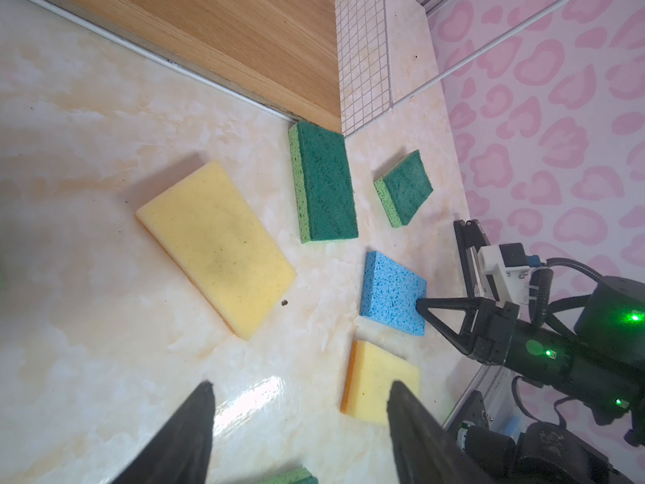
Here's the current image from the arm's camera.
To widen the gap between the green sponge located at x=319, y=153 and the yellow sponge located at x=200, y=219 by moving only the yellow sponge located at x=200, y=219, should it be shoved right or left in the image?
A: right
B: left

B

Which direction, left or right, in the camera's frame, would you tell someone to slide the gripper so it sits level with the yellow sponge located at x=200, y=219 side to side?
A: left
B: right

A

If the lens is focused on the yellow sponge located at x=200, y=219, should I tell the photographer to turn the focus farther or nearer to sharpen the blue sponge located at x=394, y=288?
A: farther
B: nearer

A

